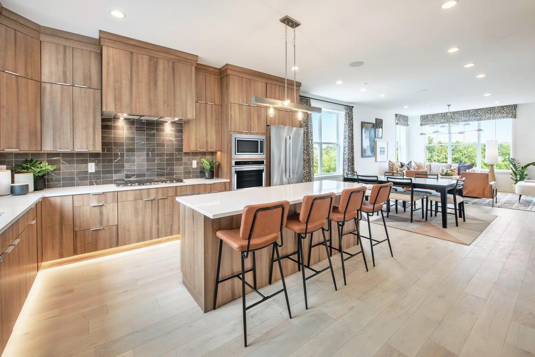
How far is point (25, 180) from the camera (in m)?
2.898
